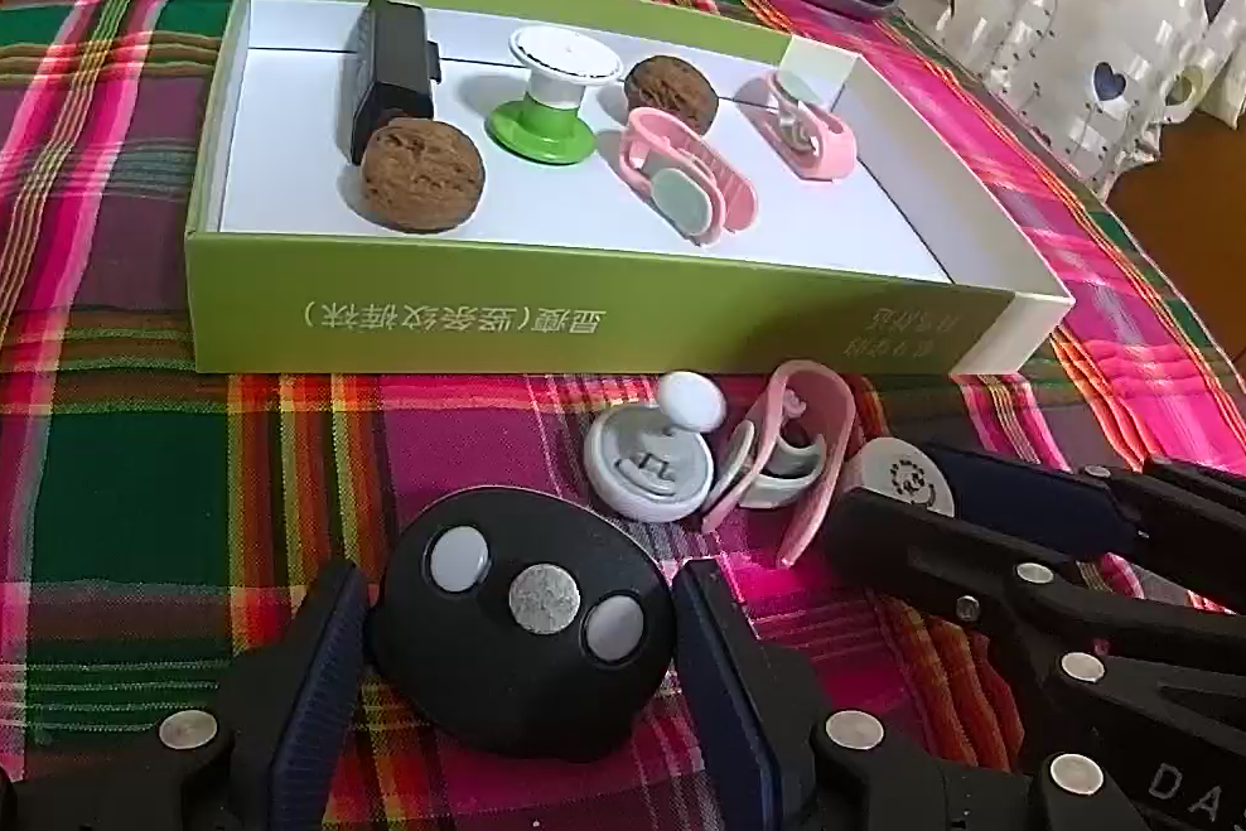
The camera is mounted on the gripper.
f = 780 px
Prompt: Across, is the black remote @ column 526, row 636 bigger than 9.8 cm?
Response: no

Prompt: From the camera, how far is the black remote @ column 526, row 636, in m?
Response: 0.11 m

